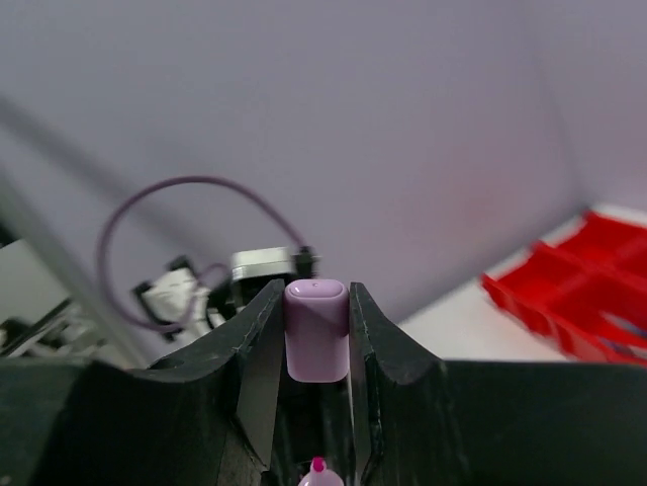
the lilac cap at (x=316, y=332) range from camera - 13.7 cm.
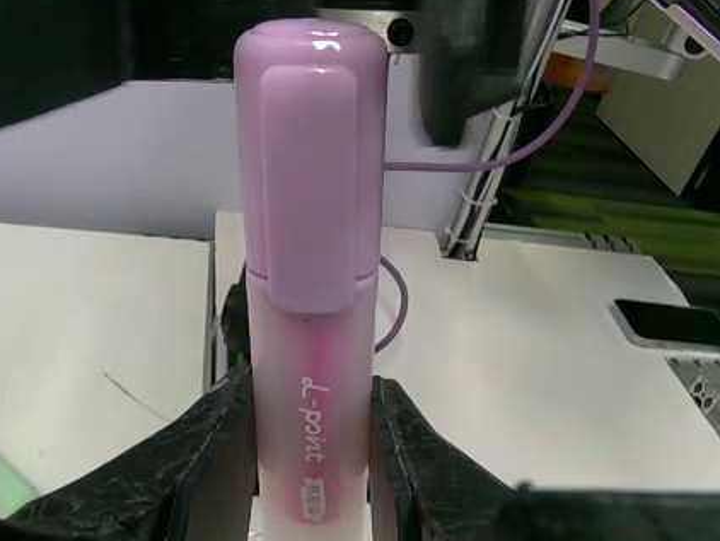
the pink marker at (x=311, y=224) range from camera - 11.1 cm.
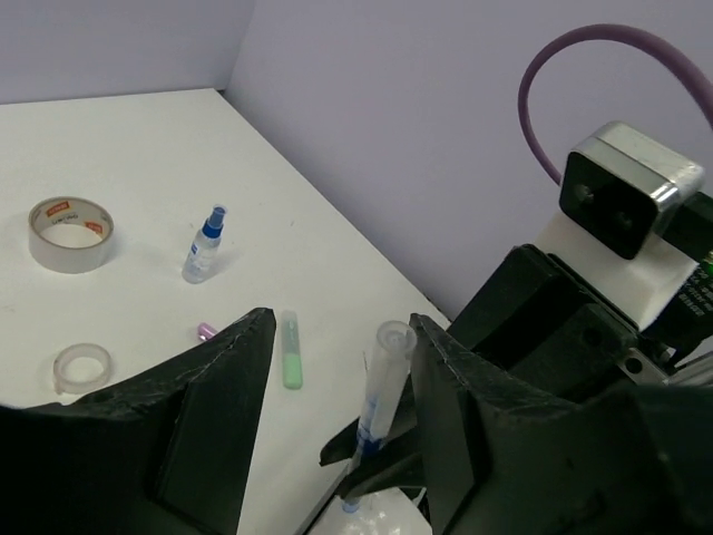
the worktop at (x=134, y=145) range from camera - 69.7 cm.
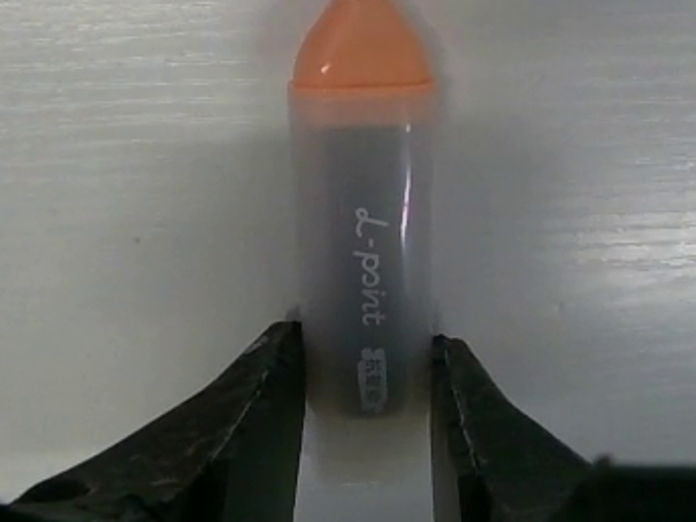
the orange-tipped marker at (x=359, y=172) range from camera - 13.1 cm.
